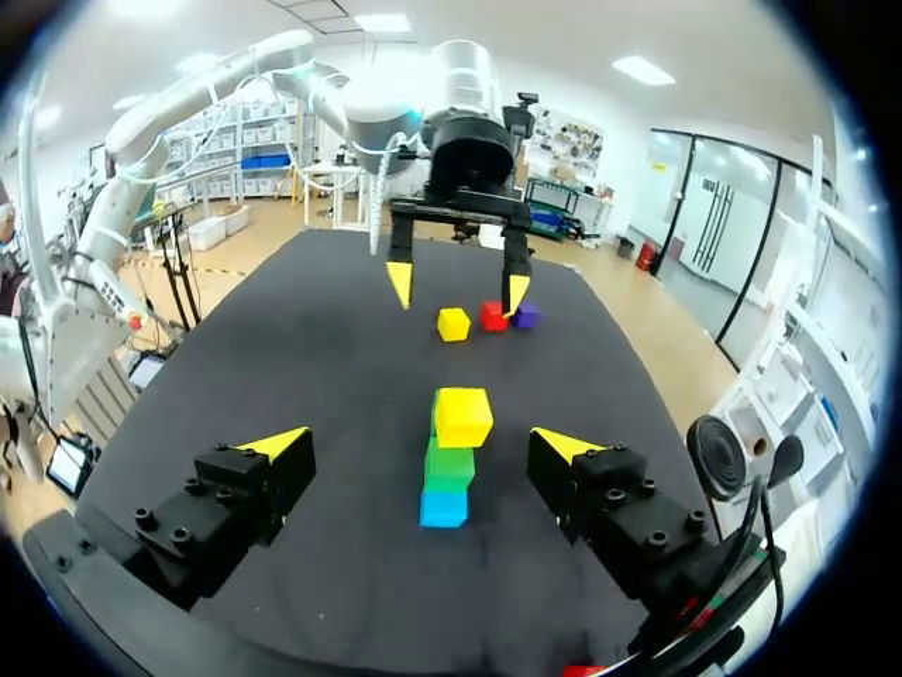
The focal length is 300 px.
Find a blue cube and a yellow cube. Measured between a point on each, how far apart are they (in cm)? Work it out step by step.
Blue cube: at (443, 508), depth: about 18.0 cm
Yellow cube: at (465, 419), depth: about 17.7 cm
Gap in the image plane: about 7.0 cm
Depth gap = 18.0 - 17.7 = 0.3 cm
Distance = sqrt(gap in the image plane^2 + depth gap^2) = sqrt(7.0^2 + 0.3^2) = 7.0 cm
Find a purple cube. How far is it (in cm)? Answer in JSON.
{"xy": [527, 313], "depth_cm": 41.7}
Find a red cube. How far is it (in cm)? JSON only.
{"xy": [493, 320], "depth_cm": 40.7}
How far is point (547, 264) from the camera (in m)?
0.668
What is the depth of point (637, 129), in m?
3.073
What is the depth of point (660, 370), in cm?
170.1
